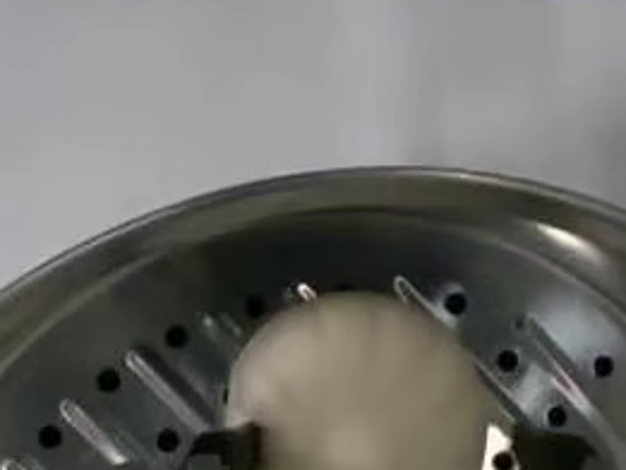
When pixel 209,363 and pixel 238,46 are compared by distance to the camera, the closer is pixel 209,363.
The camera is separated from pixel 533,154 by 41 cm.
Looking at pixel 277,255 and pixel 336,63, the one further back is pixel 336,63.
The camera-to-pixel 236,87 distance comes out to 40 cm.
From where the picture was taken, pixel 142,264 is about 22 cm away.
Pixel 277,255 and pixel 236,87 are 18 cm apart.
